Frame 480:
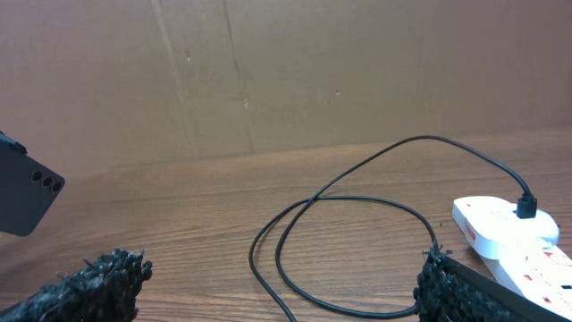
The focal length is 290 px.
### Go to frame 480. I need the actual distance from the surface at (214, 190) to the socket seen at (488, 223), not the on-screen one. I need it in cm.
Roughly 41.9cm.

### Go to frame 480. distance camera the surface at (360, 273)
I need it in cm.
Roughly 31.6cm.

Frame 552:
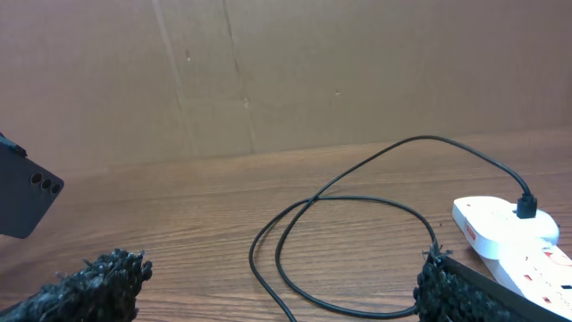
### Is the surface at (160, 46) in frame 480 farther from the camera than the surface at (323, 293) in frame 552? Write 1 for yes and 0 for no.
1

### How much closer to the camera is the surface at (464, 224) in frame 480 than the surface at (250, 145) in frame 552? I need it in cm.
33.7cm.

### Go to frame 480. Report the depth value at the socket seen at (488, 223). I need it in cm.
Roughly 28.1cm.

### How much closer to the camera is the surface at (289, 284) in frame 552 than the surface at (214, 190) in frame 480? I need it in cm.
22.5cm.

